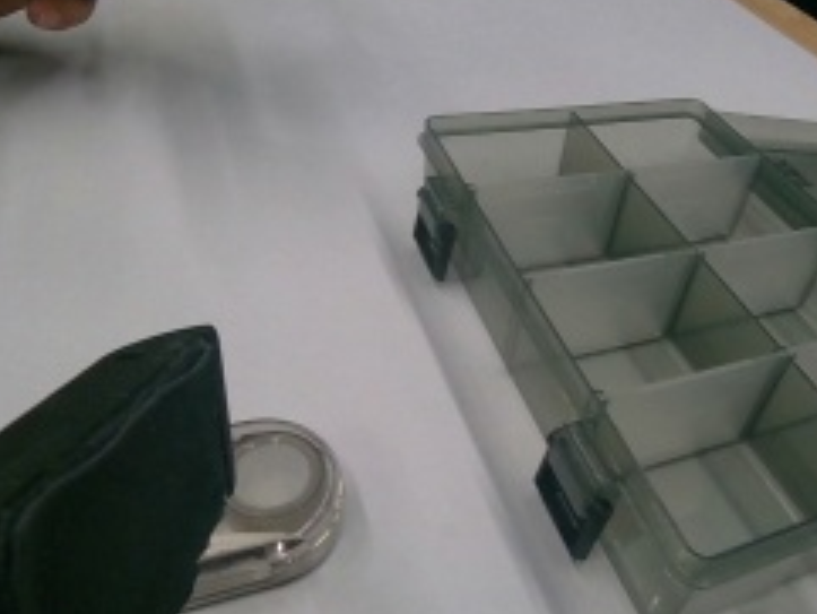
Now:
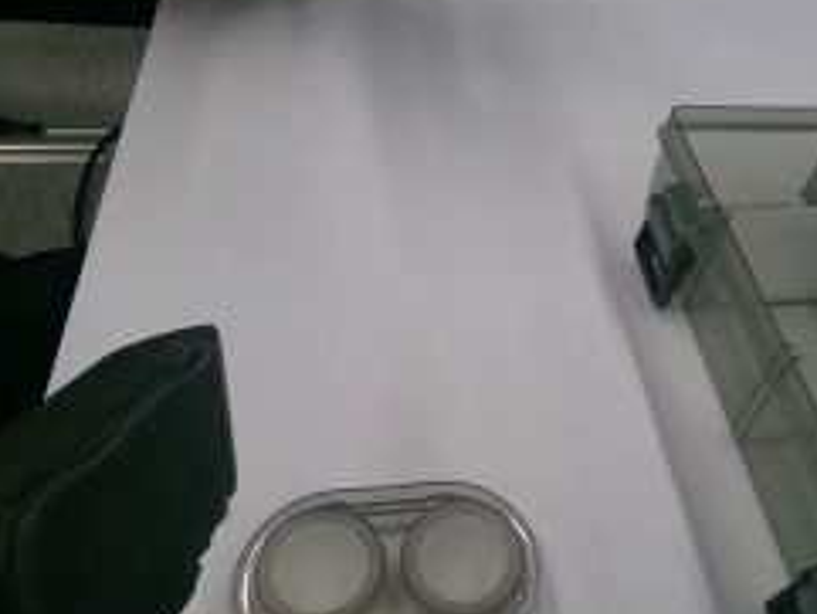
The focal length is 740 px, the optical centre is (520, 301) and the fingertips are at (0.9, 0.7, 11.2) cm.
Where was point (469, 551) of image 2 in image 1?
[277, 470]
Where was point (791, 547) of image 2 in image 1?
[546, 427]
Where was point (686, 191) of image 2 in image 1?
[443, 181]
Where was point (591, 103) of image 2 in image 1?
[373, 132]
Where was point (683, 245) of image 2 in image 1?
[444, 222]
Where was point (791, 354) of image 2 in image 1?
[524, 280]
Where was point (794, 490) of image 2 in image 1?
[545, 386]
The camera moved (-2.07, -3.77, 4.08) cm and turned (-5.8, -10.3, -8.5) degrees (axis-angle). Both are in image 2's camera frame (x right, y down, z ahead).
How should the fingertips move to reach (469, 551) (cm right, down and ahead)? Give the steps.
Match in image 1: (277, 470)
Lens distortion: small
With the camera's turn undone = (277, 470) rotated by (5.8, 10.3, 8.5) degrees = (404, 361)
Parallax in y = 361 − 551 = -190 px
Pixels from centre = 361 − 301 = 60 px
Depth = (focal length × move down − pixels from centre × move ahead) ÷ parallax = (740 × (-3.77) − 60 × 4.08) ÷ (-190) = (-2789.8 − 244.8) ÷ (-190) = -3034.6 ÷ (-190) = 16.0 cm
Right of the camera = (x − centre x) × depth ÷ focal length = (469 − 520) × 16.0 ÷ 740 = -1.1 cm
Down from the camera = (y − centre y) × depth ÷ focal length = (551 − 301) × 16.0 ÷ 740 = 5.4 cm
Offset = (right, down, depth) − fingertips = (-1.1, 5.4, 16.0) − (0.9, 0.7, 11.2) = (-2.0, 4.7, 4.8) cm
Would closing now pinch that exact spot? no
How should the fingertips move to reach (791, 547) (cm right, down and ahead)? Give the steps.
Match in image 1: (546, 427)
Lens distortion: small
With the camera's turn undone = (546, 427) rotated by (5.8, 10.3, 8.5) degrees = (666, 365)
Parallax in y = 365 − 547 = -182 px
Pixels from centre = 365 − 301 = 64 px
Depth = (focal length × move down − pixels from centre × move ahead) ÷ parallax = (740 × (-3.77) − 64 × 4.08) ÷ (-182) = (-2789.8 − 261.12) ÷ (-182) = -3050.92 ÷ (-182) = 16.8 cm
Right of the camera = (x − centre x) × depth ÷ focal length = (791 − 520) × 16.8 ÷ 740 = 6.2 cm
Down from the camera = (y − centre y) × depth ÷ focal length = (547 − 301) × 16.8 ÷ 740 = 5.6 cm
Offset = (right, down, depth) − fingertips = (6.2, 5.6, 16.8) − (0.9, 0.7, 11.2) = (5.3, 4.9, 5.6) cm
Would closing now pinch that exact spot? no
